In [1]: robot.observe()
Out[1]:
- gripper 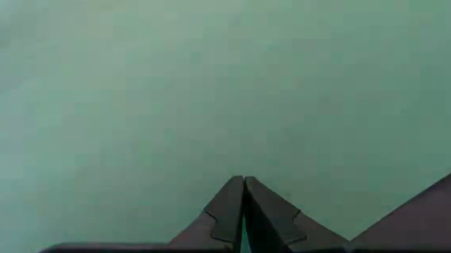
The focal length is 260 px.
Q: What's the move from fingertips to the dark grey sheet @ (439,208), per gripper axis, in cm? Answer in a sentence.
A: The TCP reaches the dark grey sheet @ (439,208) after a tool-frame translation of 8.2 cm to the right, 0.5 cm down and 0.6 cm back.
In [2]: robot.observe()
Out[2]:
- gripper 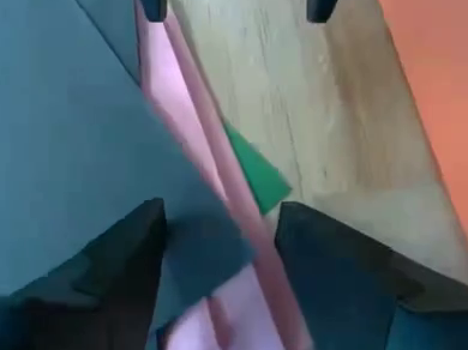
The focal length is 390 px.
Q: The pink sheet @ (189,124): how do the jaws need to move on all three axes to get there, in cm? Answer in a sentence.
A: The arm brings its fingertips to the pink sheet @ (189,124) by translating the gripper 0.9 cm to the left, 2.3 cm up and 1.4 cm forward.
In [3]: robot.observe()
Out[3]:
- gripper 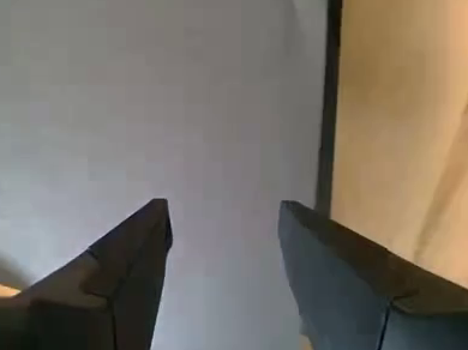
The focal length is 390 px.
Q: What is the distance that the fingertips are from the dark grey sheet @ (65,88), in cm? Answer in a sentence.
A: Right now, the dark grey sheet @ (65,88) is 12.9 cm from the gripper tips.
